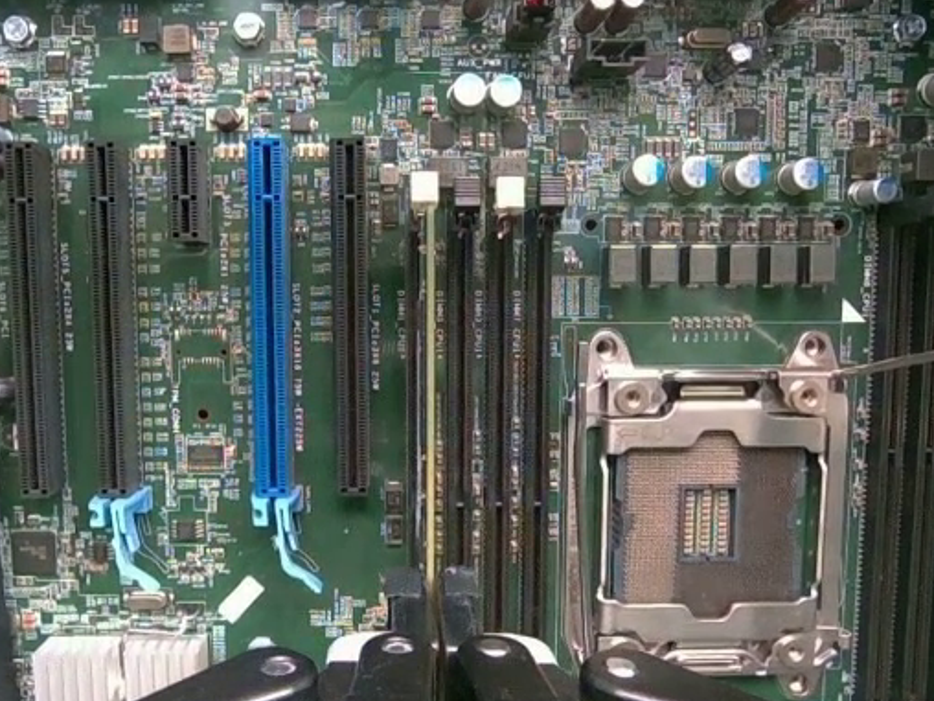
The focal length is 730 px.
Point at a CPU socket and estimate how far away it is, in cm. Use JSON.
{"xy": [705, 523], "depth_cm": 19.4}
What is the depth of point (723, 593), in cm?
19.5
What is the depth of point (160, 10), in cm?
18.4
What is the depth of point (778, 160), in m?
0.19
